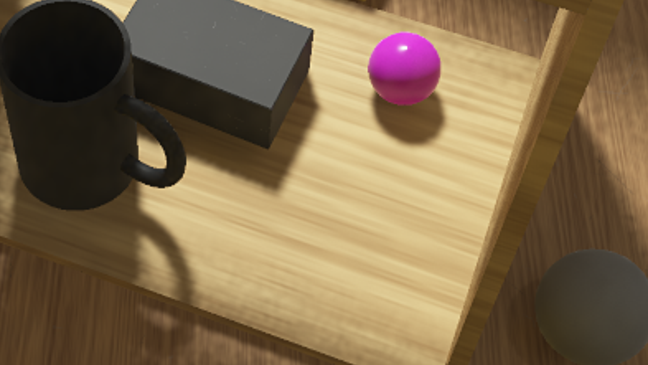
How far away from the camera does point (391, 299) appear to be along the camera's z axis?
2.309 feet

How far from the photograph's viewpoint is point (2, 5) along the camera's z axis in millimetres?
777

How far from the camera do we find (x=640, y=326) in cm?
66.6

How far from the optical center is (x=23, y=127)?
65.4cm

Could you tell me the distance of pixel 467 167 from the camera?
74.6 cm

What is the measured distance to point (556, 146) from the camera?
475 millimetres

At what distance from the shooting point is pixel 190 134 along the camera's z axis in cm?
74.3

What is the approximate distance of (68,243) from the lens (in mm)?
704
